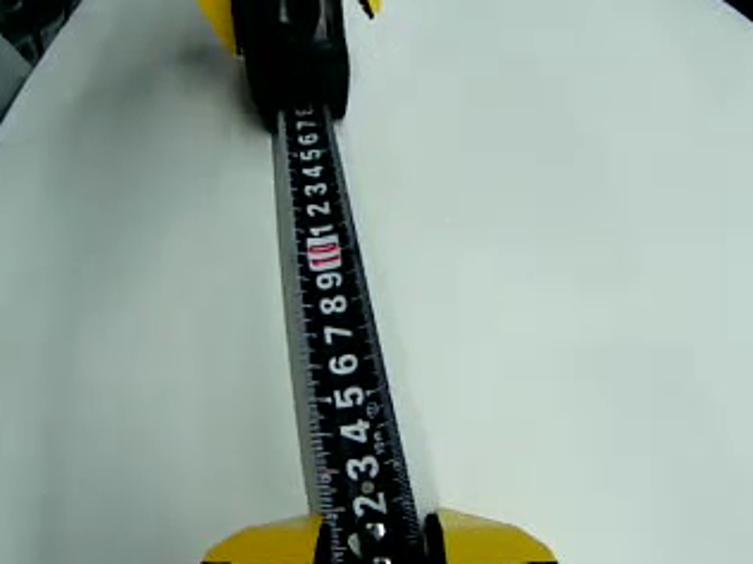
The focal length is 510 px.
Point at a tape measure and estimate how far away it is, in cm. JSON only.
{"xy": [363, 493], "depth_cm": 12.2}
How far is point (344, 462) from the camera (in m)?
0.128
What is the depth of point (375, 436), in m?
0.131
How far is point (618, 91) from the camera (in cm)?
23.1
